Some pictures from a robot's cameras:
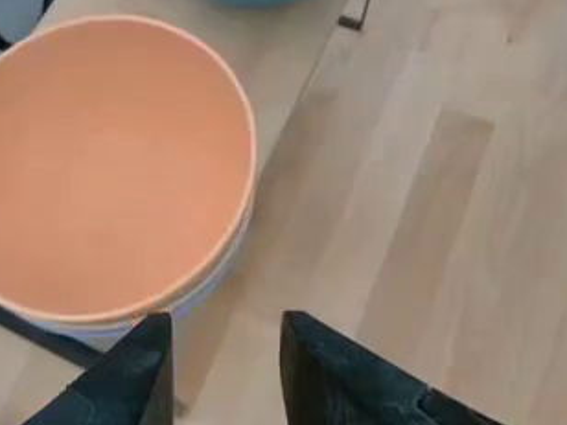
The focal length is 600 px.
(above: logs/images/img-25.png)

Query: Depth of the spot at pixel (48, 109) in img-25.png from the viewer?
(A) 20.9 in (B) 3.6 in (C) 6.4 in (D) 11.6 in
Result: D
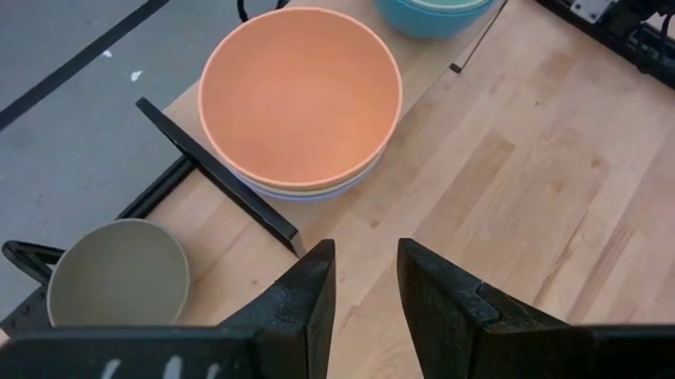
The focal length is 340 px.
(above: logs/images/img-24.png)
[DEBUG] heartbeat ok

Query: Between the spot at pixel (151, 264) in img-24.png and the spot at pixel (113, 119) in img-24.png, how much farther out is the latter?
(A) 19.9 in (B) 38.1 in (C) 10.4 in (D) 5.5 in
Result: B
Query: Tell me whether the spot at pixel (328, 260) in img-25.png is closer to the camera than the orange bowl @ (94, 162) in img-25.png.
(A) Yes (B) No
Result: B
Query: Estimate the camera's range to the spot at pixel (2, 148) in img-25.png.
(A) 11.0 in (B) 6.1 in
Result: A
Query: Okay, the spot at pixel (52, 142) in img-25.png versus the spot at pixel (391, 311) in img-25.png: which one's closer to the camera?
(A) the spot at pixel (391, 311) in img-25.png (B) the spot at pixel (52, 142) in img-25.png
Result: B
